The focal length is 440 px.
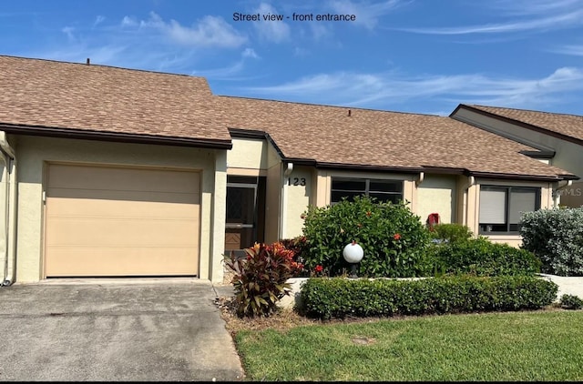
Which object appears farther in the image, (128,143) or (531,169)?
(531,169)

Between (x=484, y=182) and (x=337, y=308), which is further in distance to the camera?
(x=484, y=182)

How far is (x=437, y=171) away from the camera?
12062 millimetres

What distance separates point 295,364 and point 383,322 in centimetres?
207

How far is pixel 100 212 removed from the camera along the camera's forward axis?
29.0ft

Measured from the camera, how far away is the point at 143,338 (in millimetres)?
5422

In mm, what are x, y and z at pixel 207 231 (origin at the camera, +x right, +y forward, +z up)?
(-1759, 9164, -827)

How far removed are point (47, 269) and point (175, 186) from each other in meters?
2.93

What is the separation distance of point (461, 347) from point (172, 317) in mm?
3912

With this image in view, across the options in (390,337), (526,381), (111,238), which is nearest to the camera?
(526,381)

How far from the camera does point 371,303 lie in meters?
6.41

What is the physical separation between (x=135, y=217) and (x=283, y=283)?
409 cm

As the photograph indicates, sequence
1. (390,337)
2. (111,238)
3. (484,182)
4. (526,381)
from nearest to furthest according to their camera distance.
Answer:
(526,381) → (390,337) → (111,238) → (484,182)

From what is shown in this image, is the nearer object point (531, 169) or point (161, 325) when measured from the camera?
point (161, 325)

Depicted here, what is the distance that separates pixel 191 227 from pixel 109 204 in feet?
5.55

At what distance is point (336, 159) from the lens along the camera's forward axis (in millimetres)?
11312

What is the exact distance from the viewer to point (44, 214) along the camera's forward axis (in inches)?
335

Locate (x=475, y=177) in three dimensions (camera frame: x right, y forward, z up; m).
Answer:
(5.11, 12.23, 0.39)

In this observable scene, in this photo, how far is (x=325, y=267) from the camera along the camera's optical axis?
767 centimetres

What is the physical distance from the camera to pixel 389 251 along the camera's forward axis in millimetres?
7660

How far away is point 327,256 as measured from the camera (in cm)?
754

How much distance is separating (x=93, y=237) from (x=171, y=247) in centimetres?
153

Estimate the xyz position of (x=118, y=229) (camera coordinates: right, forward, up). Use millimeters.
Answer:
(-3512, 8930, -769)
